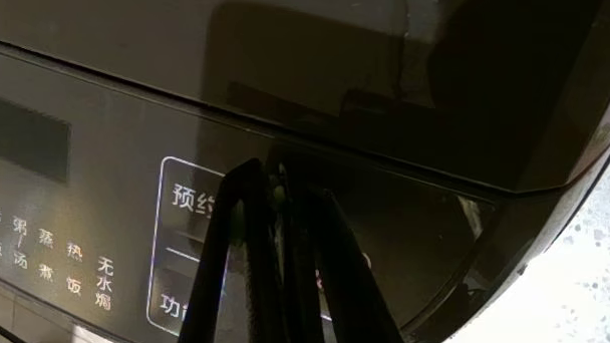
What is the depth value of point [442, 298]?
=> Roughly 12.2 cm from the viewpoint.
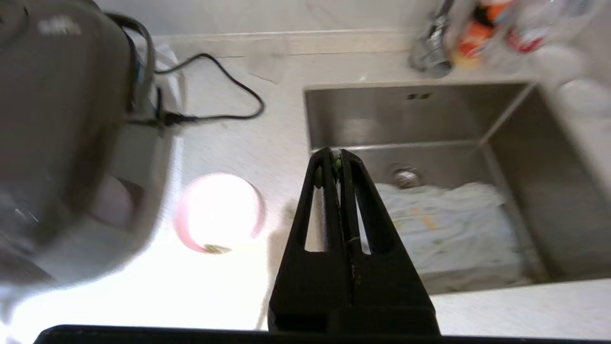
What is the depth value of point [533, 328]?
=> Roughly 40.1 cm from the viewpoint.
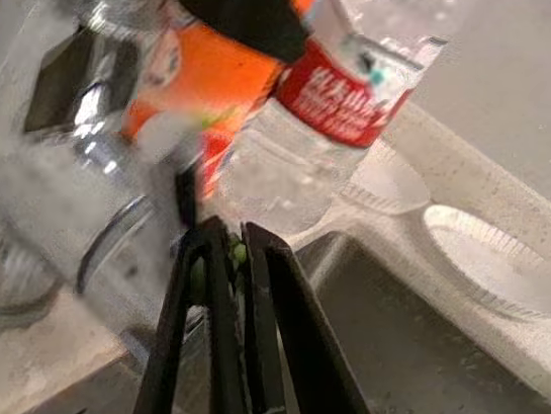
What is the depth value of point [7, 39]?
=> Roughly 17.7 cm from the viewpoint.
